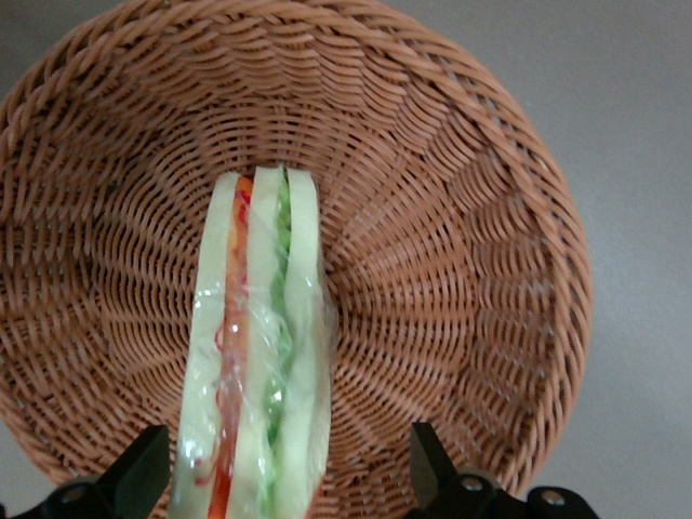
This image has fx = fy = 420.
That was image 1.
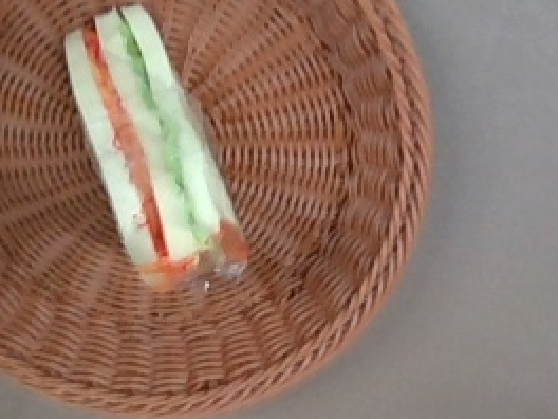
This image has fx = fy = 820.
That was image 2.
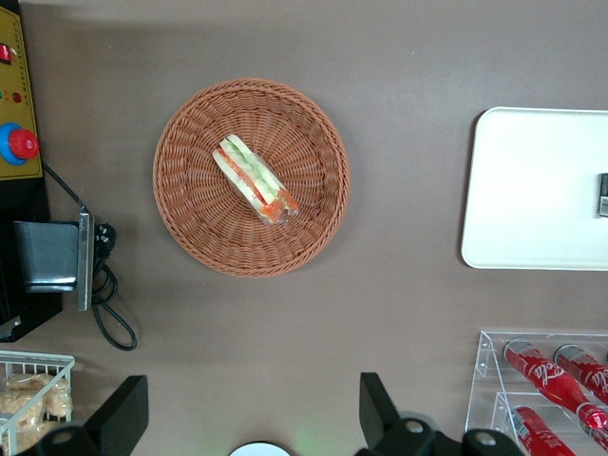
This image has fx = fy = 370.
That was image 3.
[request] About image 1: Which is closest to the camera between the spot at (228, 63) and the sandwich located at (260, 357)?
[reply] sandwich located at (260, 357)
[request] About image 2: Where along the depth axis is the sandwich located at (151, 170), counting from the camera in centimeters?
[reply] 37.1
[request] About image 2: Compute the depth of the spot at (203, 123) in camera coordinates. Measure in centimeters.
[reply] 44.8
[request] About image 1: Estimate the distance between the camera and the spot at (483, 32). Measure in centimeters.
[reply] 20.7
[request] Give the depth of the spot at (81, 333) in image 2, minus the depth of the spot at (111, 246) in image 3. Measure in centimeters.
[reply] -12.8
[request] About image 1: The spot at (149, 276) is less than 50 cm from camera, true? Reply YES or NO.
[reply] YES
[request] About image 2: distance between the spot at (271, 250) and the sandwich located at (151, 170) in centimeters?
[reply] 12.7
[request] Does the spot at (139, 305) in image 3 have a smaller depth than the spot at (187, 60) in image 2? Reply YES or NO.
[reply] NO
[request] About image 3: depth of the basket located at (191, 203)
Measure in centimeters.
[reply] 59.2
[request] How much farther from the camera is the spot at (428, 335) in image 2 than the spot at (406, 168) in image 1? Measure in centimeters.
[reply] 29.7
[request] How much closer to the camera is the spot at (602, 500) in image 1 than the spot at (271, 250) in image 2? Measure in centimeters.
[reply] 21.7
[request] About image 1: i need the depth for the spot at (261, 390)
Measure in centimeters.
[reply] 14.3
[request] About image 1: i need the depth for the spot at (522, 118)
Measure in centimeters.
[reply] 16.3
